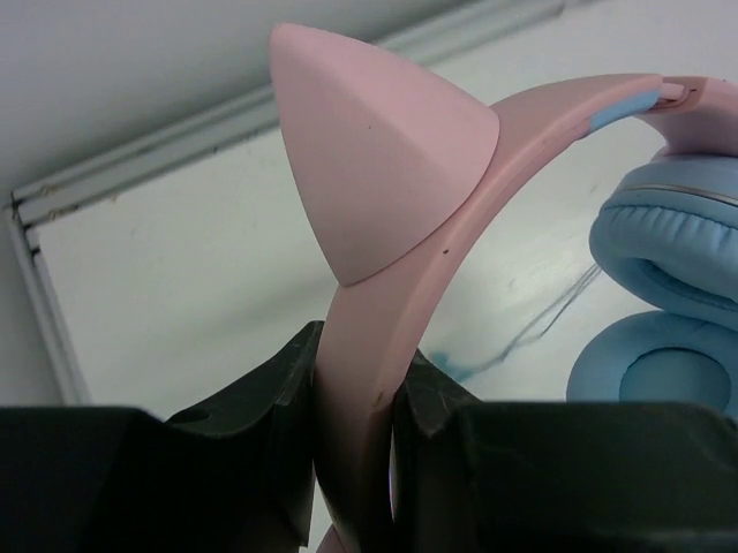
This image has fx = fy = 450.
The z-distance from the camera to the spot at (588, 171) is 465 mm.
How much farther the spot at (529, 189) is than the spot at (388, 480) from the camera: 371 mm.
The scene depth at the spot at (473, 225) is 79 mm.
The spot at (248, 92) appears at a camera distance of 498 mm.
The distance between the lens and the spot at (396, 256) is 84 mm.
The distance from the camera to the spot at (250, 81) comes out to 483 mm.
